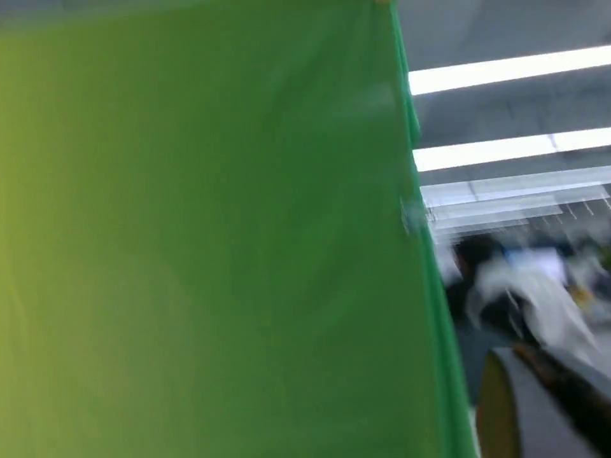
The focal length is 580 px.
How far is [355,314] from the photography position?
690 millimetres

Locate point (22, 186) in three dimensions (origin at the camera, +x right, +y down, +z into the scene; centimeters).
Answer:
(-37.0, -5.6, 76.7)

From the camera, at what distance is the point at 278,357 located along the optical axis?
707 millimetres

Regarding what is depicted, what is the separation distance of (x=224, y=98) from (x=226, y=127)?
0.04 m

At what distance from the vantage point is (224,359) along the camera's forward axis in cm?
71.7

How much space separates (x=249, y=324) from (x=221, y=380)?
0.08 m

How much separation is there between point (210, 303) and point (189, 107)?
25.0 cm

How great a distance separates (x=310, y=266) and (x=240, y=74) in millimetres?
256

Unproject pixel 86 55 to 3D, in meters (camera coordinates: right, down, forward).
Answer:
(-0.285, -0.226, 0.764)

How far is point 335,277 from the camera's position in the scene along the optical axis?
0.70m

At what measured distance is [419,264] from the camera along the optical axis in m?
0.68

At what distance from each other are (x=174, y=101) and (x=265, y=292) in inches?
10.60

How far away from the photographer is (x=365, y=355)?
0.69 meters

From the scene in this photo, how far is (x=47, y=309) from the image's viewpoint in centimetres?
75.7

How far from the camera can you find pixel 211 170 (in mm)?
729

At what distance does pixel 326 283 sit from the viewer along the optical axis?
2.292ft

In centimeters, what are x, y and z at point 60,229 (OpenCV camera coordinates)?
(-31.8, 0.1, 75.7)

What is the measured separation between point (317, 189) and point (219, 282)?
16.8cm
